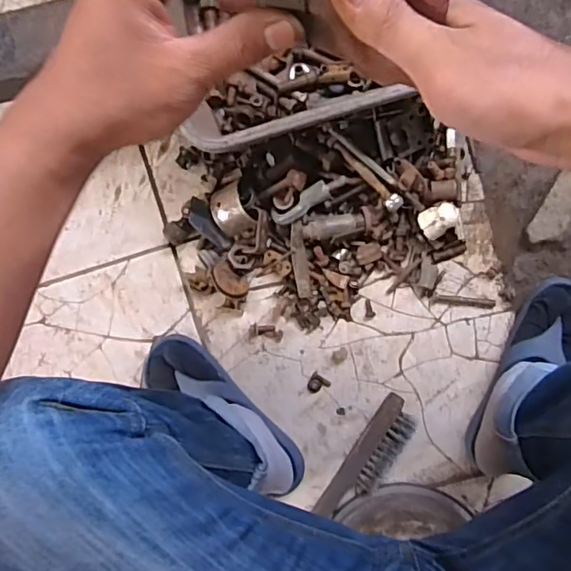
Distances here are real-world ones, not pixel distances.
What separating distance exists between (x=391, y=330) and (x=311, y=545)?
329 millimetres

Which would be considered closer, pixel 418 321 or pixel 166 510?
pixel 166 510

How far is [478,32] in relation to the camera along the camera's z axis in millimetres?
209

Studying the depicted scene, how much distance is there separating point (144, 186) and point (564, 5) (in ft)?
1.86

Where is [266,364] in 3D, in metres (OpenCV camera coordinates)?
(-0.024, 0.105, 0.720)

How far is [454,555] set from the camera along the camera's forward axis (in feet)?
1.44

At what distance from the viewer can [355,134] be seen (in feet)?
2.22

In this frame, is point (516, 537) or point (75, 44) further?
point (516, 537)

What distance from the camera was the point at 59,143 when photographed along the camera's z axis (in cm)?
25.3

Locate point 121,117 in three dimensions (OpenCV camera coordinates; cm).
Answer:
(-7.1, -7.3, 25.1)

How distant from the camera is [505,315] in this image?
2.205ft

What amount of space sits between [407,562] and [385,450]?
0.21 meters

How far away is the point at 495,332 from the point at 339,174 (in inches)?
11.05

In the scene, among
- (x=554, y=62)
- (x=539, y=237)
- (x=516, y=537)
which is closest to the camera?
(x=554, y=62)

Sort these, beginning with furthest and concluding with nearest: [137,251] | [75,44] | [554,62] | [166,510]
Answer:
1. [137,251]
2. [166,510]
3. [75,44]
4. [554,62]

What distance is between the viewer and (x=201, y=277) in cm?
70.2

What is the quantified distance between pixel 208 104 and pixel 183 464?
48.9 centimetres

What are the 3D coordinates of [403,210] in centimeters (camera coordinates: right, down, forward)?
(14.8, -9.3, 67.9)

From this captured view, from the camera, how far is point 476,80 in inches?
8.21

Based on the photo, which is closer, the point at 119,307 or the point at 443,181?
the point at 443,181

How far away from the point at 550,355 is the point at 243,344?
38.0 centimetres

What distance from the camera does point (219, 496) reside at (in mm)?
371

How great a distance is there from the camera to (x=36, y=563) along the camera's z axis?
280 mm
